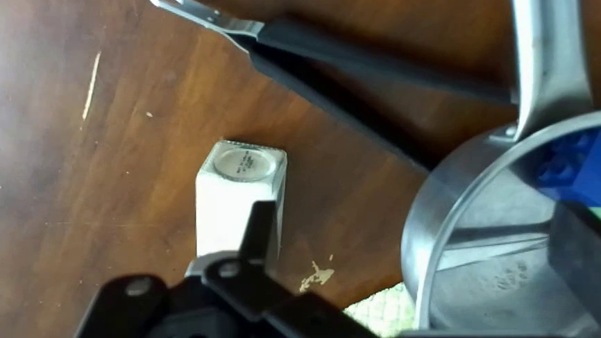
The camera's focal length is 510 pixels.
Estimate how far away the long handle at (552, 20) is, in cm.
18.8
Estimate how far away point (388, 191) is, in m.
0.30
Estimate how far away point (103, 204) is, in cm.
32.8
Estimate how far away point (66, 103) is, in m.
0.29
